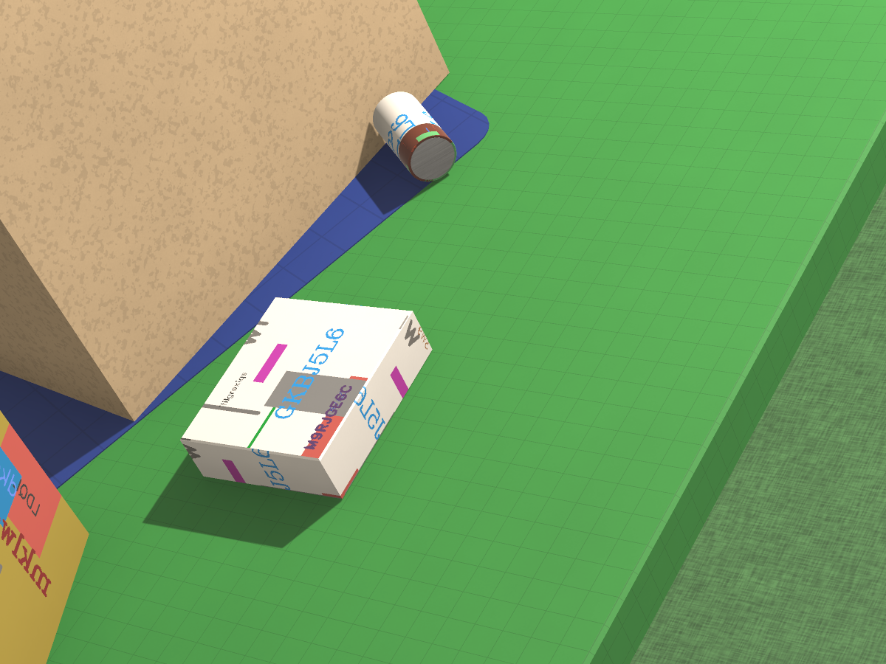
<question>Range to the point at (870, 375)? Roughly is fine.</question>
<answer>~1.89 meters</answer>
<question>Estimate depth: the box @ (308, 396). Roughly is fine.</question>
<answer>~0.95 meters</answer>
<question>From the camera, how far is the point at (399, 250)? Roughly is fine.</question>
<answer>~1.05 meters</answer>
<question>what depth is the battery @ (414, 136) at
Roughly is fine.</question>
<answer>~1.06 meters</answer>
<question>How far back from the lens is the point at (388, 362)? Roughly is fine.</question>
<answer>~0.96 meters</answer>
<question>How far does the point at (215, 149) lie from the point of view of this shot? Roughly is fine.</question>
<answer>~1.03 meters</answer>
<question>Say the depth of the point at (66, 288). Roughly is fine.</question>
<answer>~0.98 meters</answer>
